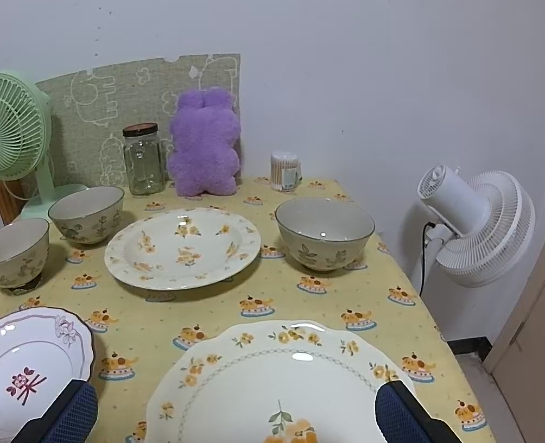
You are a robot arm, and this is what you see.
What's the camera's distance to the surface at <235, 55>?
63.3 cm
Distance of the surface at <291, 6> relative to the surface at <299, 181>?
38.4 cm
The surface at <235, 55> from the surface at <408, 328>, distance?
59.1 cm
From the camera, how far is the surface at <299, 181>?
70.4 cm
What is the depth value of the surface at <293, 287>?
39.7 cm
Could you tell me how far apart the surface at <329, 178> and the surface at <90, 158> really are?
54.5 cm
